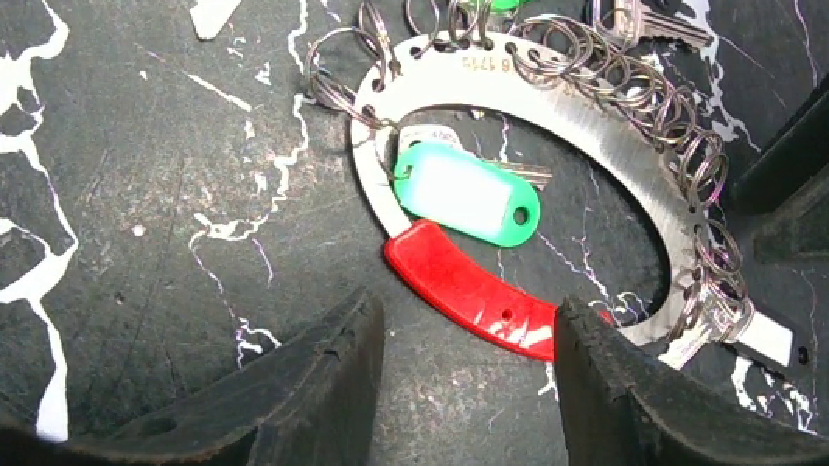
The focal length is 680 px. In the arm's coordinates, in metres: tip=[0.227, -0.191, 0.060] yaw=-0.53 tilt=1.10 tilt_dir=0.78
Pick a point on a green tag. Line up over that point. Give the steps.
Green tag: pixel (453, 188)
Going straight down, the gripper lands at: (395, 311)
Gap right in the picture ≈ 0.015 m
Gap up in the picture ≈ 0.036 m
Picture right, in the arm's axes = (cos(yaw), sin(yaw)) = (cos(-0.53), sin(-0.53)) = (0.863, -0.506)
Picture up, in the arm's axes = (-sin(yaw), cos(yaw)) = (0.506, 0.863)
Move = gap right · picture right + gap up · picture up = 0.015 · (0.863, -0.506) + 0.036 · (0.506, 0.863) = (0.031, 0.023) m
New position = tip + move = (0.227, -0.191) + (0.031, 0.023) = (0.258, -0.168) m
Length of the move = √(0.031² + 0.023²) = 0.039 m
Lined up already (within 0.02 m)? 0.039 ≥ 0.02, so no
